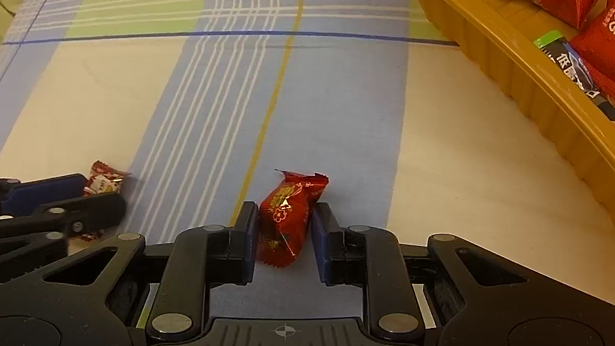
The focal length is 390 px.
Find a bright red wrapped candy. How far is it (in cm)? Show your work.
Pixel: (288, 206)
Edges: (265, 264), (301, 174)
Span in the image = sqrt((301 - 265)**2 + (264 - 174)**2) = 97 px
True span ~ 3.7 cm
Depth = focal length * true span / span in the image = 390 * 3.7 / 97 = 14.9 cm
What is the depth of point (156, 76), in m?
0.248
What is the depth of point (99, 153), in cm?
22.6
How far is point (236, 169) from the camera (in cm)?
19.6
